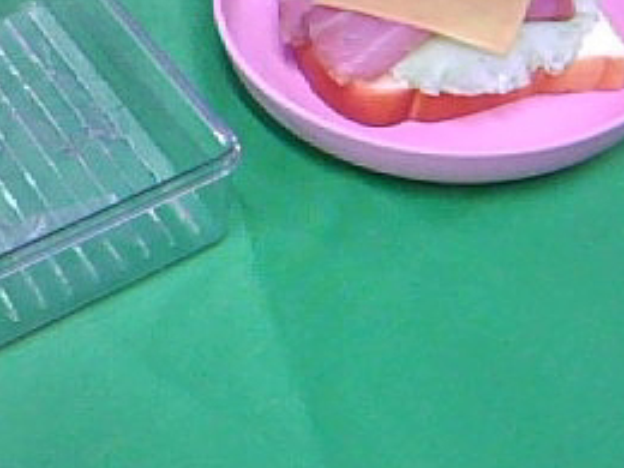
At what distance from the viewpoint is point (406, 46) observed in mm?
487

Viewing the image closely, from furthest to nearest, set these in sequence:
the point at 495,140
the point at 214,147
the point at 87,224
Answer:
the point at 495,140 > the point at 214,147 > the point at 87,224

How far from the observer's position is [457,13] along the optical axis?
1.621 feet

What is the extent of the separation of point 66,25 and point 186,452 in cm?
22.6

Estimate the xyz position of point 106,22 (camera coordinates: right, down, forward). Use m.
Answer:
(-0.086, -0.088, 0.494)

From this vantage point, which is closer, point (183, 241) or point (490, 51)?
point (183, 241)

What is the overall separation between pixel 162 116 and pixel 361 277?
10.4 centimetres

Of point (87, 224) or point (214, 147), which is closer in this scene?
point (87, 224)

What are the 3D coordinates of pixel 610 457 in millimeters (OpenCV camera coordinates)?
(101, 76, 404)

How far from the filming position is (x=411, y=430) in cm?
40.9

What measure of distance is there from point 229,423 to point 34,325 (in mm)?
83

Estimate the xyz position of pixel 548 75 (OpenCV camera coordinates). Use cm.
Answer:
(9.8, -6.6, 49.5)

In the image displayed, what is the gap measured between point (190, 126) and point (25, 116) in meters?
0.10

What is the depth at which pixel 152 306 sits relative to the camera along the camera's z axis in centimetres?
44.3

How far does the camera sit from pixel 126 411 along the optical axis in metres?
0.41

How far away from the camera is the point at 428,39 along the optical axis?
0.49 metres

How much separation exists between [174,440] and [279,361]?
4.8 centimetres

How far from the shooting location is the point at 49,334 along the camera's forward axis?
0.43 metres

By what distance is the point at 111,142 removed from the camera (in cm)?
49.7

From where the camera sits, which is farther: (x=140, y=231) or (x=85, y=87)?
(x=85, y=87)

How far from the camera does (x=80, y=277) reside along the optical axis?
43.0cm

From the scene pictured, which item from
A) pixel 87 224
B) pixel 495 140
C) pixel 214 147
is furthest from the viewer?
pixel 495 140

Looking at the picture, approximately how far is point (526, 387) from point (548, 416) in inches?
0.51
